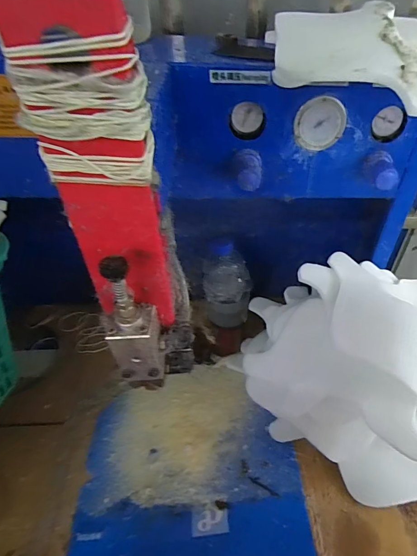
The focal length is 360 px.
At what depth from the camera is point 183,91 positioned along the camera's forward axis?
0.382m

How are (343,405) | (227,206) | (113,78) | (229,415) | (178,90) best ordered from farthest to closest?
(227,206) → (229,415) → (343,405) → (178,90) → (113,78)

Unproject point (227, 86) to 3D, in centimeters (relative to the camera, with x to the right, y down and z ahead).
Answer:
(2.3, -19.7, 37.9)

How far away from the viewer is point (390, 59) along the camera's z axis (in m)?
0.300

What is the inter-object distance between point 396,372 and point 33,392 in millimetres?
557

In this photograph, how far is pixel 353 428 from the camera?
449mm

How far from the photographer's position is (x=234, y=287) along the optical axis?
0.627 meters

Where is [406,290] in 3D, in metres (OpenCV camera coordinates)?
(0.310, 0.020, 0.520)

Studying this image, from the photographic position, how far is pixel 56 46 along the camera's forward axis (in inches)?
7.67

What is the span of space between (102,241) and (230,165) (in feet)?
0.749

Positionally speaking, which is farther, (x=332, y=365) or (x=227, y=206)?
(x=227, y=206)

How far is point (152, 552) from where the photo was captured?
0.437 meters

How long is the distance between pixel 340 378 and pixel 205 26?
556 millimetres

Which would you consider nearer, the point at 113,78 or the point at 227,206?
the point at 113,78

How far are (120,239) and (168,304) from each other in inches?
2.93

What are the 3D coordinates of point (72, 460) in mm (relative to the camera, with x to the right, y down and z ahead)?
(-187, 258, 528)

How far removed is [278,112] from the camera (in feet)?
1.285

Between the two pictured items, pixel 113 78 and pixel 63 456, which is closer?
pixel 113 78

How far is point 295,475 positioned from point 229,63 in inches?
20.34

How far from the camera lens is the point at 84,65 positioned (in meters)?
0.202

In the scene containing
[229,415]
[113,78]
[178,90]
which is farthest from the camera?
[229,415]

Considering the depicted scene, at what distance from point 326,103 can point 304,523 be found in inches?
20.16

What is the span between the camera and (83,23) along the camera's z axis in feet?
0.608
